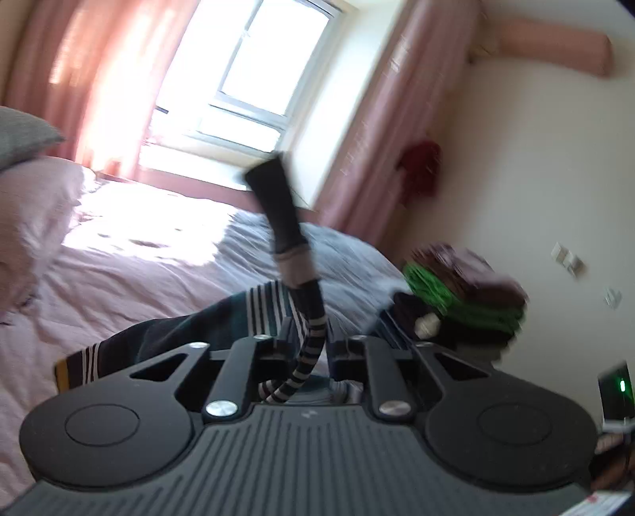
**How much more remote from the camera is the spot at pixel [516, 100] than the bed seen at [131, 270]? Use centimeters.**
88.1cm

**How much more remote from the camera is the spot at pixel [83, 267] than the spot at pixel [68, 352]? Use centimeters.**
17.1cm

**How much more remote from the camera is the spot at pixel [238, 109] than the spot at pixel [546, 179]? Use centimeters.**
68.4cm

**How much more remote from the camera is the spot at pixel [112, 298] than the spot at pixel [171, 393]? Use centimeters.**
40.2cm

